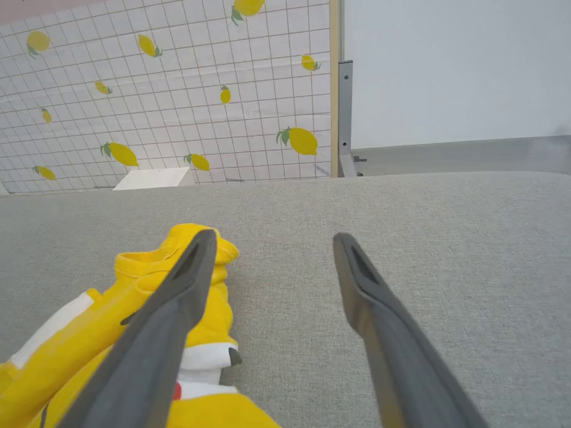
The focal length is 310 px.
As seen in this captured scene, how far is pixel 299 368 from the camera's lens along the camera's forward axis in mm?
216

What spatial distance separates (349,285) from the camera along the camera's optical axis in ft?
0.31

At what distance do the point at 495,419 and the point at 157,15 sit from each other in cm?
93.8

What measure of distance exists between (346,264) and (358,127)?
1057 millimetres

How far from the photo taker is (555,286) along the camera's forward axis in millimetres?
251

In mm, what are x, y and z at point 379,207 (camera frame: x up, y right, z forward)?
(8, 109, 364)

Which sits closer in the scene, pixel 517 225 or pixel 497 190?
pixel 517 225

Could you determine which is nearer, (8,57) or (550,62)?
(8,57)

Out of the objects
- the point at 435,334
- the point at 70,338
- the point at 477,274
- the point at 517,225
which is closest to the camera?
the point at 70,338

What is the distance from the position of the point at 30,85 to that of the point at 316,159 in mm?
900

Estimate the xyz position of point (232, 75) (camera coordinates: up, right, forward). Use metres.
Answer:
(0.374, -0.141, 0.811)

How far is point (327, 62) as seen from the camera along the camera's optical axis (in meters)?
0.78

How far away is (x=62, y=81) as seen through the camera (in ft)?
2.74

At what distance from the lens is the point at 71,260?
329 mm

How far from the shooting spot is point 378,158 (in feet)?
3.75

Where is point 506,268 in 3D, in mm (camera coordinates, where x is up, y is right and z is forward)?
(-47, 188, 270)

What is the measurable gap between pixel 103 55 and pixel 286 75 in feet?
1.67

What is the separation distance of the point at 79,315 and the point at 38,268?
19.1 cm

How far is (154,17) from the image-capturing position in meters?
0.73

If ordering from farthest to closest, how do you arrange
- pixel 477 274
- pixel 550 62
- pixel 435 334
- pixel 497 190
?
pixel 550 62 > pixel 497 190 > pixel 477 274 > pixel 435 334

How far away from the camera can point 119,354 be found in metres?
0.06

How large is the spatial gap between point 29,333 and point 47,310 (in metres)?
0.02

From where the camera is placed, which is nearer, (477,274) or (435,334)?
(435,334)
